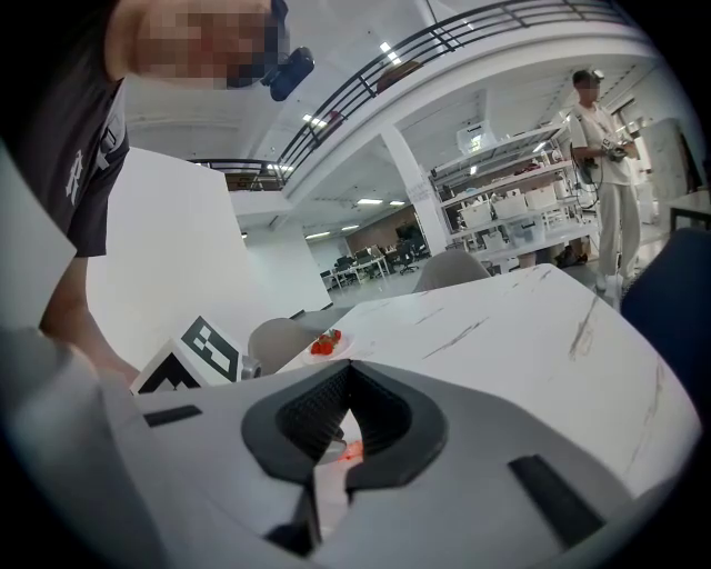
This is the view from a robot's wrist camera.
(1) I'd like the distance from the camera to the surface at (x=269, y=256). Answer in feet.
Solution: 13.4 ft, roughly.
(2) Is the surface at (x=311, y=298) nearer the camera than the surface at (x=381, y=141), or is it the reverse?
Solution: The surface at (x=381, y=141), I think.
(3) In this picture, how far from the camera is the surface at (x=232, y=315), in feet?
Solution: 3.0 ft, roughly.
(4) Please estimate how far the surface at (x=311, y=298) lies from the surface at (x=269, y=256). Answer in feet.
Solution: I'd say 5.4 ft.
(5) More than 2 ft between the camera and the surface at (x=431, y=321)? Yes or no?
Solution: no
